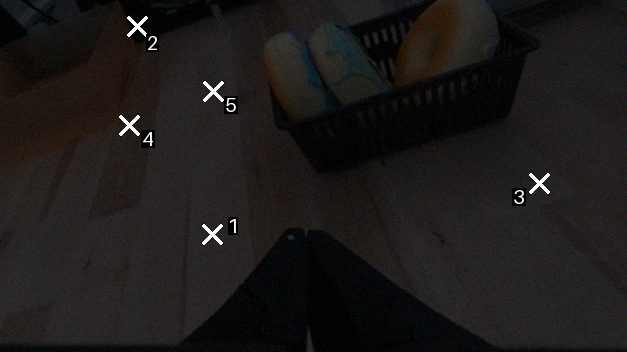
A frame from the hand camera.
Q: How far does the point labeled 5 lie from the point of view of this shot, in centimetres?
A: About 47.6cm.
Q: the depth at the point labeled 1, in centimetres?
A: About 31.0cm.
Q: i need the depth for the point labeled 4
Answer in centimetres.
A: About 47.2cm.
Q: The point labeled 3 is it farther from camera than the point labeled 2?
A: No.
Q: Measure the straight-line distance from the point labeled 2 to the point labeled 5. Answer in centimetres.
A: About 28.6cm.
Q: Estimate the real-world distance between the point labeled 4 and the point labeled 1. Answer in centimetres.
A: About 22.2cm.
